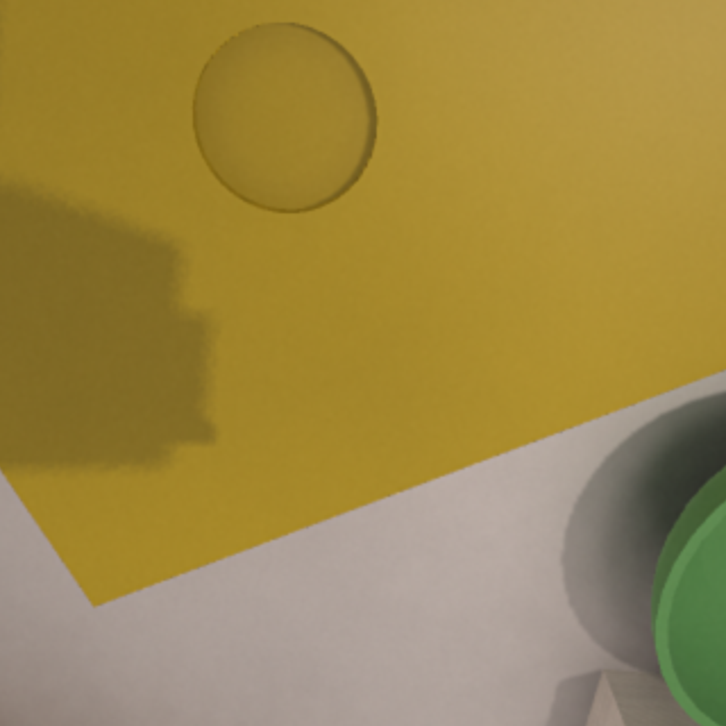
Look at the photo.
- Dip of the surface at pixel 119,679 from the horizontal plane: 0 deg
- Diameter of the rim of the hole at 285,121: 38 mm
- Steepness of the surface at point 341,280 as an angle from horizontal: 0 deg
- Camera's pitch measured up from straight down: 22 deg
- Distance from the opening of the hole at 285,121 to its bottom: 4 mm
